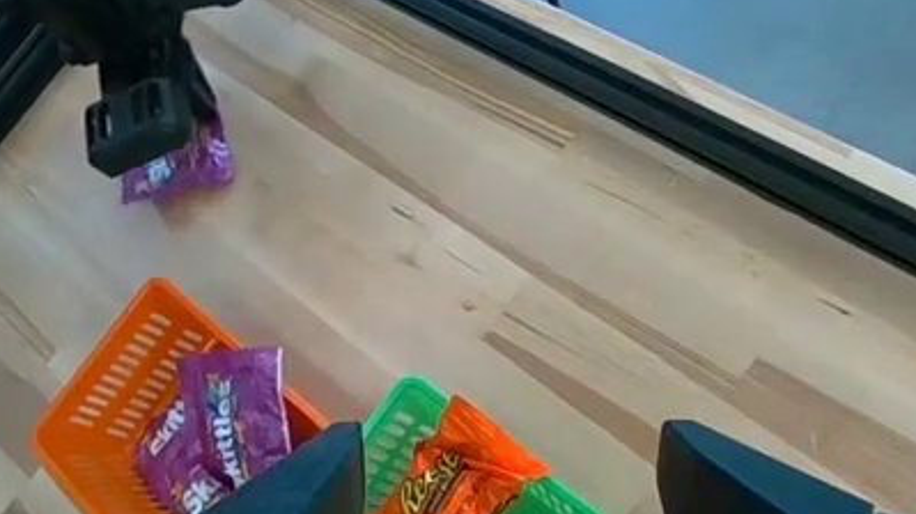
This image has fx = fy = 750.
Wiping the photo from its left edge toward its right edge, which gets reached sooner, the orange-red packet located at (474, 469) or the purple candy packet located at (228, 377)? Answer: the purple candy packet
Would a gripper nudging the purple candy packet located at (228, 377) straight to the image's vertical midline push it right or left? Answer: right
